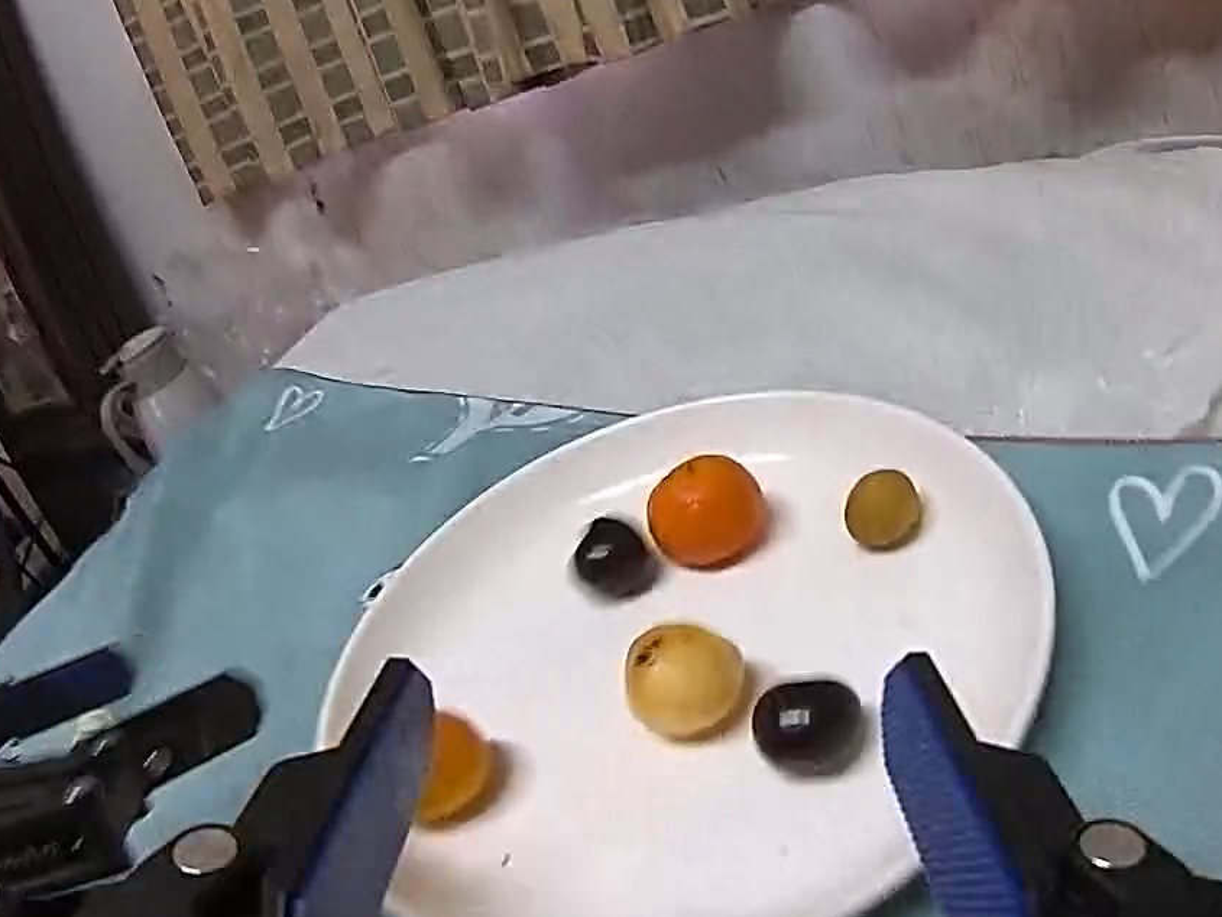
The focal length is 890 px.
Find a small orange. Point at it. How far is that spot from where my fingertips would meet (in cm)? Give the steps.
Where the fingertips would meet: at (672, 694), depth ≈ 12.9 cm
Small orange: at (712, 517), depth ≈ 33.3 cm
Forward = object depth - fingertip depth = 33.3 - 12.9 = 20.4 cm
Right of the fingertips ≈ 1.7 cm
Down from the fingertips ≈ -1.1 cm
Distance = √(forward² + right² + down²) = √(20.4² + 1.7² + (-1.1)²) = 20.5 cm
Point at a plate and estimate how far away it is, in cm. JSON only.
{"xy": [622, 864], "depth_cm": 24.8}
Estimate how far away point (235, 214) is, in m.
1.365
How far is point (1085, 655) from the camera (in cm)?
24.6
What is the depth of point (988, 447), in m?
0.333
